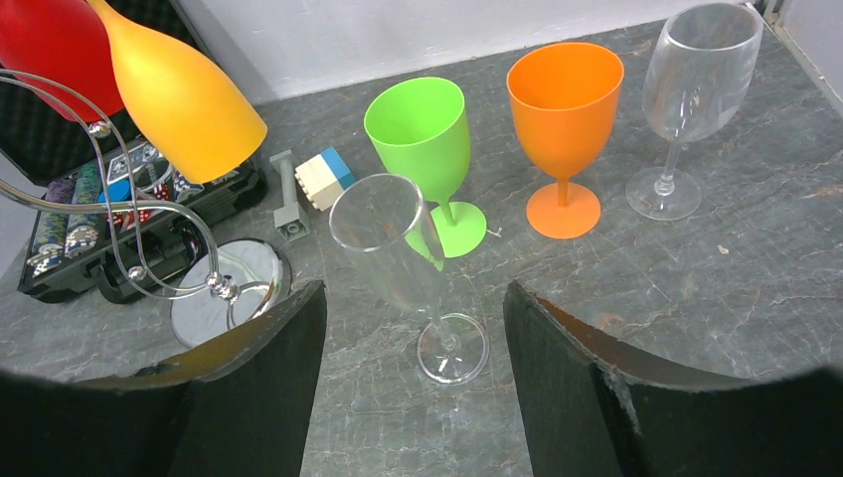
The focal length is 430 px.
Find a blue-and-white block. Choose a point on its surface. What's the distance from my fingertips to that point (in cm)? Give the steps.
Where the fingertips would meet: pixel (414, 288), depth ~ 15.0 cm
Blue-and-white block: pixel (323, 174), depth ~ 53.6 cm
Ahead = object depth - fingertip depth = 53.6 - 15.0 = 38.6 cm
Right of the fingertips ~ -11.8 cm
Down from the fingertips ~ -9.9 cm
Straight-line distance = sqrt(ahead**2 + right**2 + down**2) = sqrt(38.6**2 + (-11.8)**2 + (-9.9)**2) = 41.6 cm
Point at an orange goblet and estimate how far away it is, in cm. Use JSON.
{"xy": [566, 79], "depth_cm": 35.7}
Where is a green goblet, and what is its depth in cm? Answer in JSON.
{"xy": [417, 119], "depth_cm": 38.5}
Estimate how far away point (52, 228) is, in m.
0.576
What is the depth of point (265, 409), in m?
0.089
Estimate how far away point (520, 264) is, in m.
0.427
